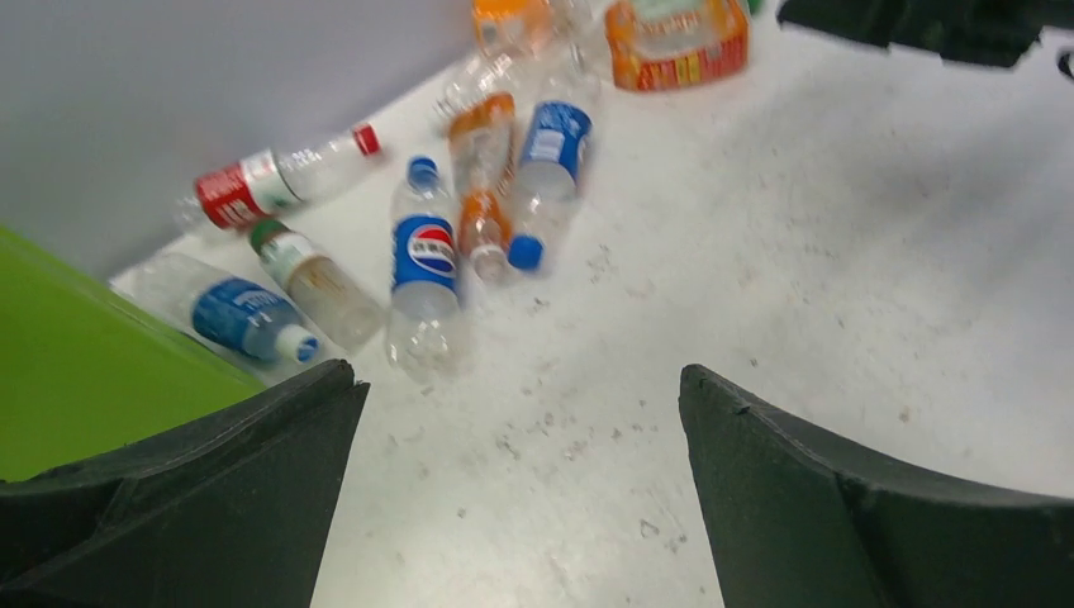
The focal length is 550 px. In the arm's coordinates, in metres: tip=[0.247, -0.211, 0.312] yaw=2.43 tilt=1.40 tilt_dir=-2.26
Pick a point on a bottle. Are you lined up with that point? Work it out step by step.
Bottle: pixel (210, 303)
Where the gripper would land if it went straight down: (601, 529)
Gap right in the picture ≈ -0.338 m
Gap up in the picture ≈ 0.188 m
Picture right, in the arm's axes = (cos(yaw), sin(yaw)) = (cos(2.43), sin(2.43)) = (-0.757, 0.653)
Picture up, in the arm's axes = (-sin(yaw), cos(yaw)) = (-0.653, -0.757)
Move = gap right × picture right + gap up × picture up = -0.338 × (-0.757, 0.653) + 0.188 × (-0.653, -0.757) = (0.133, -0.363) m
New position = tip + move = (0.247, -0.211) + (0.133, -0.363) = (0.380, -0.574) m
Length of the move = √(0.133² + (-0.363)²) = 0.387 m
Lined up (within 0.02 m)? 0.387 ≥ 0.02, so no
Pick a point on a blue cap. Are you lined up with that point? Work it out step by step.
Blue cap: pixel (527, 250)
Where the gripper would land if it went straight down: (601, 529)
Gap right in the picture ≈ -0.049 m
Gap up in the picture ≈ 0.222 m
Picture right, in the arm's axes = (cos(yaw), sin(yaw)) = (cos(2.43), sin(2.43)) = (-0.757, 0.653)
Picture up, in the arm's axes = (-sin(yaw), cos(yaw)) = (-0.653, -0.757)
Move = gap right × picture right + gap up × picture up = -0.049 × (-0.757, 0.653) + 0.222 × (-0.653, -0.757) = (-0.108, -0.200) m
New position = tip + move = (0.247, -0.211) + (-0.108, -0.200) = (0.139, -0.411) m
Length of the move = √((-0.108)² + (-0.200)²) = 0.227 m
Lined up (within 0.02 m)? 0.227 ≥ 0.02, so no
